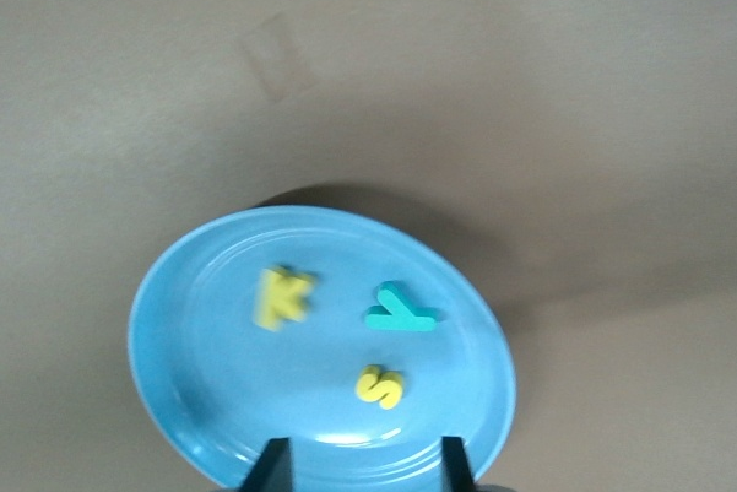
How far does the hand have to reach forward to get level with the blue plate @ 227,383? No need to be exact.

10cm

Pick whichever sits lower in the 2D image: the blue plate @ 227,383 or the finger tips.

the finger tips

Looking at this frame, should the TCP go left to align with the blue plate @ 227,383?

yes

